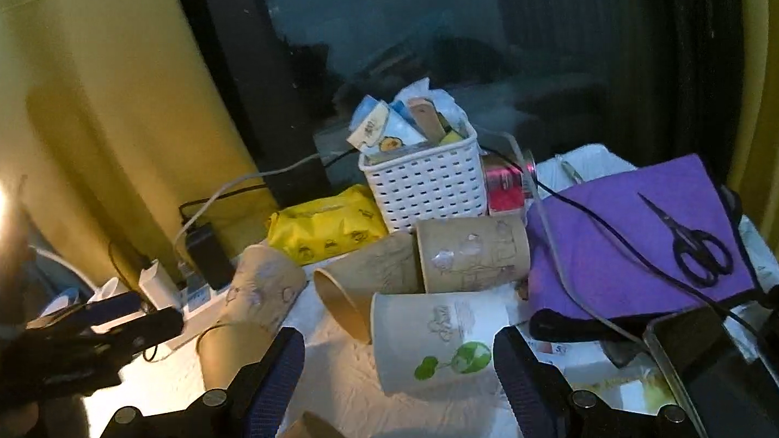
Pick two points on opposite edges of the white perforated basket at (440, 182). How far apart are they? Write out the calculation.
Actual size ≈ 9.6 cm
Edge pixels: (375, 198), (481, 166)
Size in pixels = √((481 − 375)² + (198 − 166)²) = 111 px
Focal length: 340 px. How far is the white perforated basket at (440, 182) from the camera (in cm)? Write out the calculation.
Distance = focal length × actual size ÷ size in pixels = 340 × 9.6 ÷ 111 = 29.4 cm
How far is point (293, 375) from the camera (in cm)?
10.4
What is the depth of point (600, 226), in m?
0.242
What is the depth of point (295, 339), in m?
0.110
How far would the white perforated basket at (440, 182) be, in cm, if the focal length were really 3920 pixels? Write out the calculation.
Distance = focal length × actual size ÷ size in pixels = 3920 × 9.6 ÷ 111 = 339.0 cm
